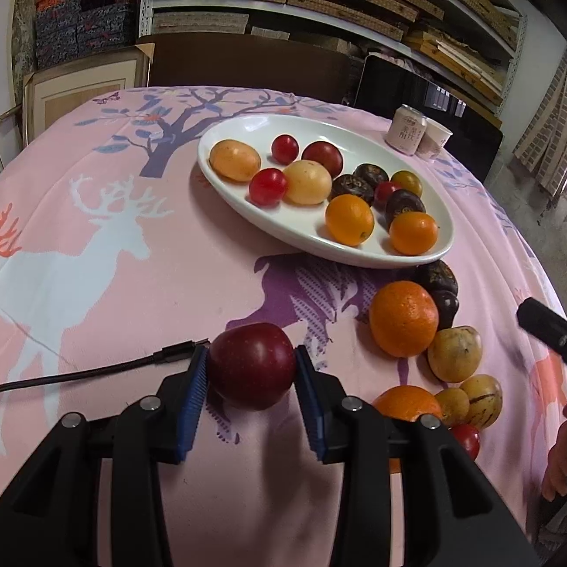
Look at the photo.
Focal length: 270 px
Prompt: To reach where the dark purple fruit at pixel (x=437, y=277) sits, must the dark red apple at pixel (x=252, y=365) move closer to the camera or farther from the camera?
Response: farther

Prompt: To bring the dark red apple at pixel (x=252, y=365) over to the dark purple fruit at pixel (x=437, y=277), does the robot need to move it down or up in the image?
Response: up

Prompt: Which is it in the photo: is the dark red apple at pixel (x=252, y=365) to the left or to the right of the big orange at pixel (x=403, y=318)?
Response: left

